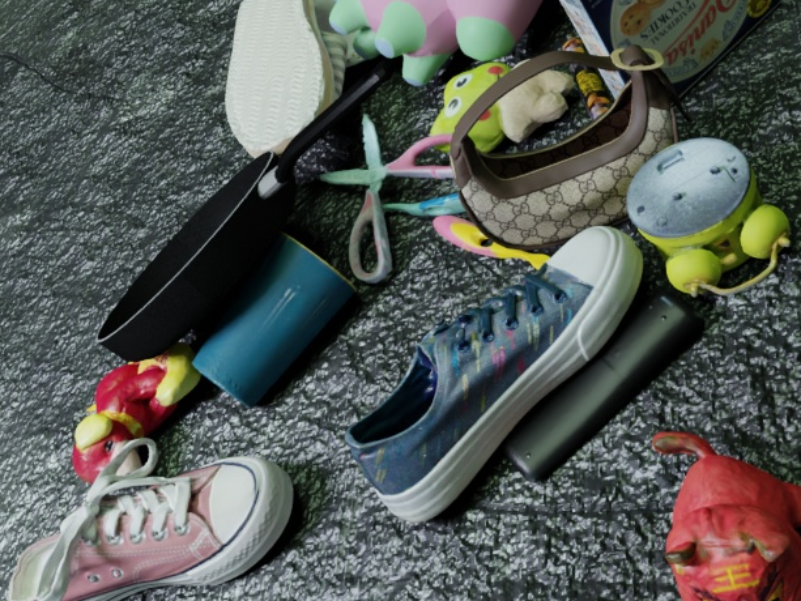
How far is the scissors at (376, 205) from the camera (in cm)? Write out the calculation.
Edge pixels: (448, 134), (357, 279)
Real size parallel to the image plane: about 13.9 cm
Size in the image = sqrt((448 - 357)^2 + (279 - 134)^2) = 171 px
Focal length: about 1200 px
Depth = focal length * real size / size in the image = 1200 * 13.9 / 171 = 97.5 cm
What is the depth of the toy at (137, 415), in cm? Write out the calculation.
Edge pixels: (71, 454), (194, 352)
Real size parallel to the image plane: about 12.7 cm
Size in the image = sqrt((194 - 71)^2 + (454 - 352)^2) = 160 px
Depth = focal length * real size / size in the image = 1200 * 12.7 / 160 = 95.2 cm
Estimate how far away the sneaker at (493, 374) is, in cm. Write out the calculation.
Edge pixels: (623, 231), (373, 487)
Real size parallel to the image plane: about 23.1 cm
Size in the image = sqrt((623 - 373)^2 + (487 - 231)^2) = 358 px
Depth = focal length * real size / size in the image = 1200 * 23.1 / 358 = 77.4 cm
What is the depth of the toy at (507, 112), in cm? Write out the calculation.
Edge pixels: (441, 107), (568, 106)
Real size parallel to the image plane: about 10.2 cm
Size in the image = sqrt((568 - 441)^2 + (107 - 106)^2) = 127 px
Depth = focal length * real size / size in the image = 1200 * 10.2 / 127 = 96.4 cm
